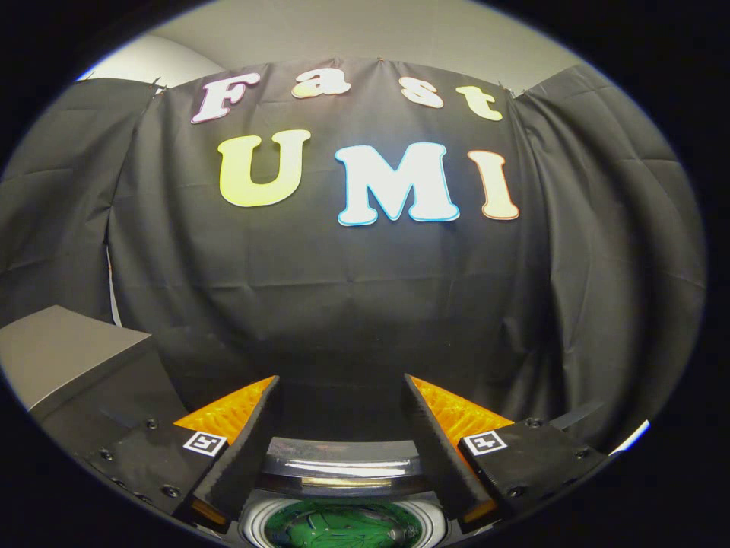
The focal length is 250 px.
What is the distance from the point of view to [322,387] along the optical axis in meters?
0.74

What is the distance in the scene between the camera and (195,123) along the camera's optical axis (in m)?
0.62

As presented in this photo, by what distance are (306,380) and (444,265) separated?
1.983 feet

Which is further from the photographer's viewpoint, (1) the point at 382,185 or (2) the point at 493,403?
(2) the point at 493,403

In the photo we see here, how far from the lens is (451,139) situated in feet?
2.33

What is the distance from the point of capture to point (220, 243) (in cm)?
68.2

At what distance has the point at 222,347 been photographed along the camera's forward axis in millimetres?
706

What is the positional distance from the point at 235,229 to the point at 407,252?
1.739 feet

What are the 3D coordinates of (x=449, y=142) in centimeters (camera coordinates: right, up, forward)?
(29.5, 51.7, 71.0)

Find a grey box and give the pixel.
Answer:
(75,358)

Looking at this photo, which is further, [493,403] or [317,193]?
[493,403]

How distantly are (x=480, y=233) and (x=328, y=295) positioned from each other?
1.720 feet

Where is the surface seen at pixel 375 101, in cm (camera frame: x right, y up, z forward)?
(5.2, 71.8, 69.4)

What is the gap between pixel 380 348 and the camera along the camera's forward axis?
0.73m

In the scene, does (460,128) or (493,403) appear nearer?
(460,128)

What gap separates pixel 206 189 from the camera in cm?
66.5

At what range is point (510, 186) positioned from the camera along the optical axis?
0.73 m

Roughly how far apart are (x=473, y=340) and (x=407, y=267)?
14.72 inches
